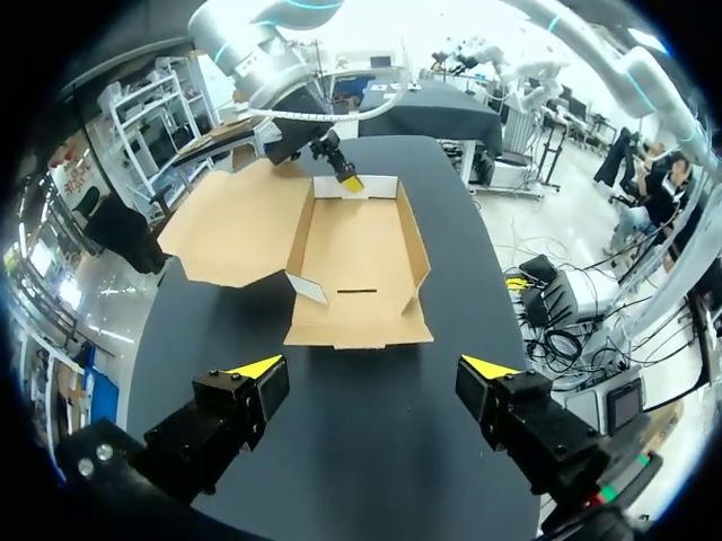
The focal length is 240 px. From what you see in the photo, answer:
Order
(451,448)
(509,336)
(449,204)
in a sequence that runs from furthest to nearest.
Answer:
(449,204), (509,336), (451,448)

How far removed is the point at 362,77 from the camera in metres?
2.778

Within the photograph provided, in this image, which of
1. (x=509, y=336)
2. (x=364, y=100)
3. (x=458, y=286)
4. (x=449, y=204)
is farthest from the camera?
(x=364, y=100)

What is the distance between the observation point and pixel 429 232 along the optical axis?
0.398m

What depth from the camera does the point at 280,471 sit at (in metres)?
0.201

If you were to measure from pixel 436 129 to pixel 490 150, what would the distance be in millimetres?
339

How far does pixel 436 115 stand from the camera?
93.4cm

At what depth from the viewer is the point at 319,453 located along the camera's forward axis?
0.218 metres

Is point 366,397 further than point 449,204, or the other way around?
point 449,204

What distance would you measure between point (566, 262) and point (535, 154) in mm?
947

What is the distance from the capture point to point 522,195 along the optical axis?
1603 millimetres

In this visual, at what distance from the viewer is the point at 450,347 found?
281mm

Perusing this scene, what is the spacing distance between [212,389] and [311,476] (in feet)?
0.778

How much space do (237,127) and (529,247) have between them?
1953 millimetres

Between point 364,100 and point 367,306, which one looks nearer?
point 367,306

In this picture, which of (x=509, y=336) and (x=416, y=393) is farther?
(x=509, y=336)

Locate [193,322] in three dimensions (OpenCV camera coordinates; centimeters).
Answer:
(-32.1, 7.9, 33.3)

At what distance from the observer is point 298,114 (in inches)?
9.67

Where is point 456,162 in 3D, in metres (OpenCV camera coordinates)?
(0.673, -0.926, 1.644)

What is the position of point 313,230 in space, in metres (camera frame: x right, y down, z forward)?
(-0.085, -0.070, 0.330)

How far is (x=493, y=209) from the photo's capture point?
59.74 inches

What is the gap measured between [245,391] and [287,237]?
0.219 m

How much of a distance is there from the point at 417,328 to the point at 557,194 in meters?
2.367
